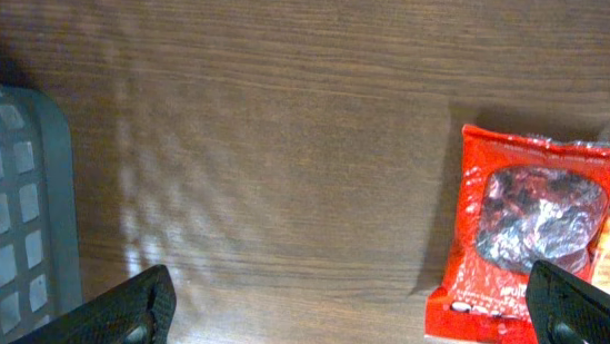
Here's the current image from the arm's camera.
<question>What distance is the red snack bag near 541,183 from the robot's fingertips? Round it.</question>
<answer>0.20 metres</answer>
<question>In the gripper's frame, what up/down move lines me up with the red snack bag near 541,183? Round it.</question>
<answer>0.05 metres down</answer>
